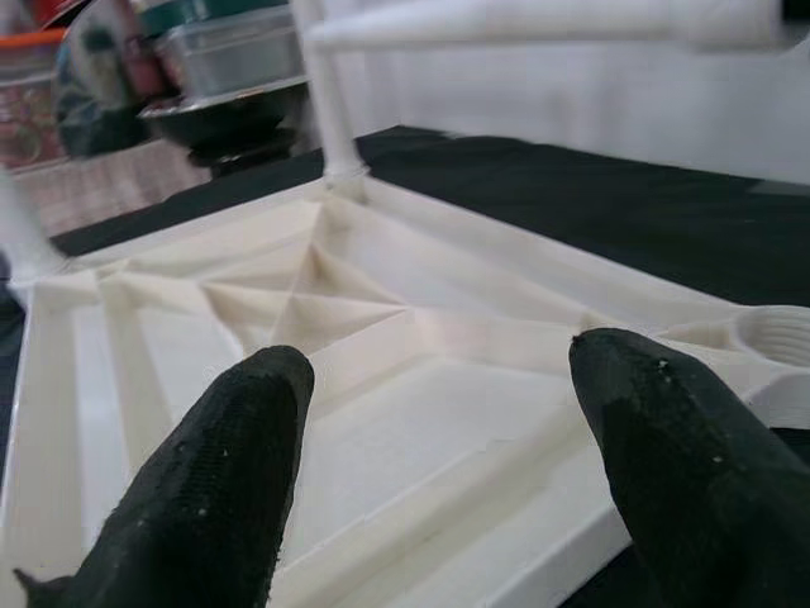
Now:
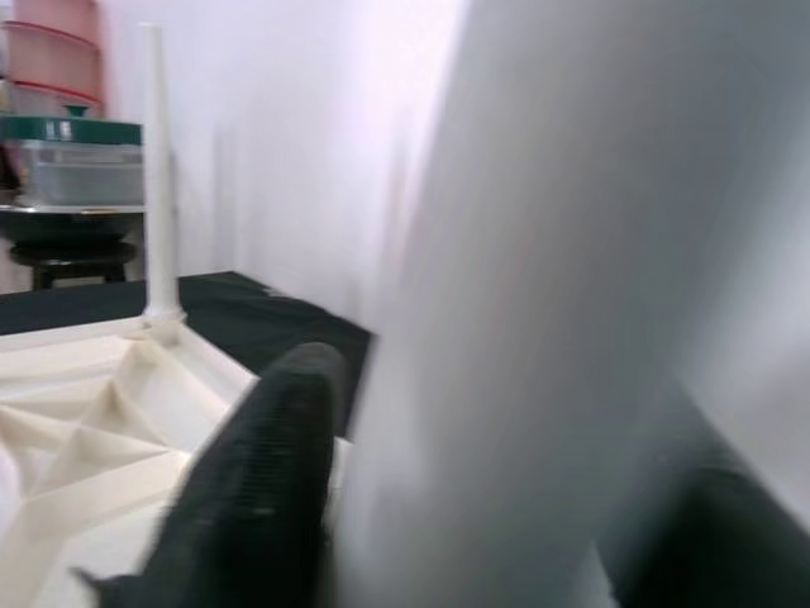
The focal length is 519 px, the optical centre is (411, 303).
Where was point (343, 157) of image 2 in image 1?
out of view
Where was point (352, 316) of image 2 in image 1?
[559, 140]
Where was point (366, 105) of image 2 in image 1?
out of view
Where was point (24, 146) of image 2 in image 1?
[170, 37]
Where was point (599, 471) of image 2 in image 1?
out of view
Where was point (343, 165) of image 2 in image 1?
out of view
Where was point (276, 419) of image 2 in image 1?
on the gripper
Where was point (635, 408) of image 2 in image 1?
out of view
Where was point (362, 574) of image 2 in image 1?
out of view
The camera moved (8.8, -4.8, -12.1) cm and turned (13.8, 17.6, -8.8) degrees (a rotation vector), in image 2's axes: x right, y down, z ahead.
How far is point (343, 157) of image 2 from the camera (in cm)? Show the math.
Match in image 1: out of view, so can't triangulate
Depth ≈ 83.5 cm
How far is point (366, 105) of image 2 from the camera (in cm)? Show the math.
Match in image 1: out of view, so can't triangulate
Depth ≈ 79.3 cm
